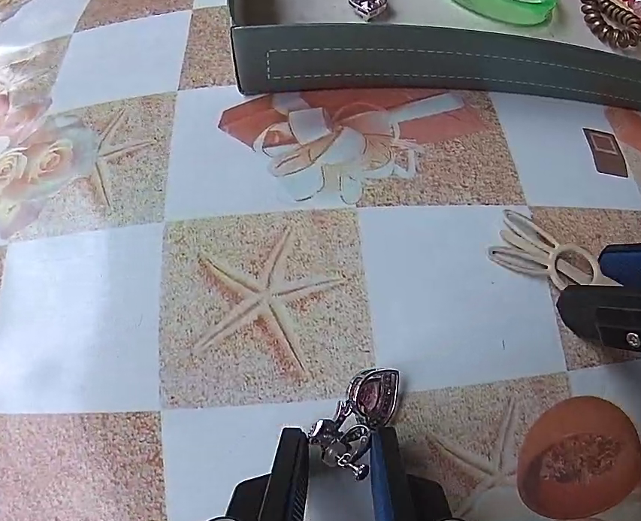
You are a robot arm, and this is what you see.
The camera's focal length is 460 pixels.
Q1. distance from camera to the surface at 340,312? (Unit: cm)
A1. 14.3

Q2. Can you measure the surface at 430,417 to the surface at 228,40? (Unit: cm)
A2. 18.1

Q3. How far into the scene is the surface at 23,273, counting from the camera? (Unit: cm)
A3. 14.4

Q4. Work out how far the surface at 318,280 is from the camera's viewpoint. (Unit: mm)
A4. 147

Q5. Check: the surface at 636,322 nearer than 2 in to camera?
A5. No.

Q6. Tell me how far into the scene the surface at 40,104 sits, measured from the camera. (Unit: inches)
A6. 7.0

